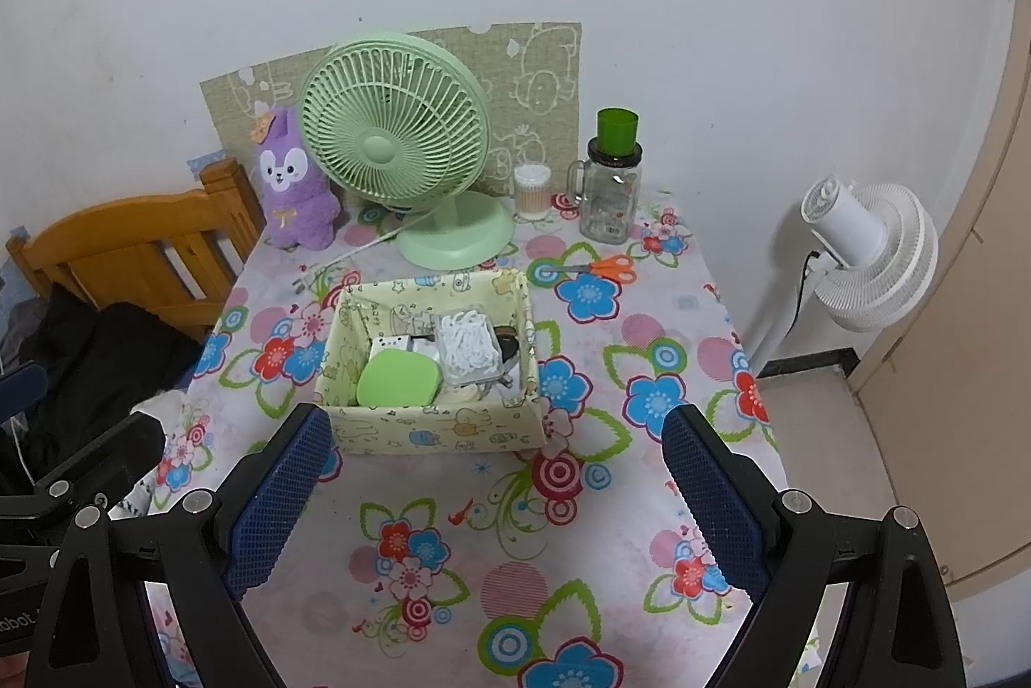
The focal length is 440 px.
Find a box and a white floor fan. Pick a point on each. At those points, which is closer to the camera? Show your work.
Box: at (401, 306), depth ≈ 46.0 cm
White floor fan: at (873, 274), depth ≈ 53.7 cm
Comparison: 46.0 < 53.7
Answer: box
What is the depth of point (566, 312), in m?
0.528
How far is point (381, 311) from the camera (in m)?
0.467
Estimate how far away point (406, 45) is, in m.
0.356
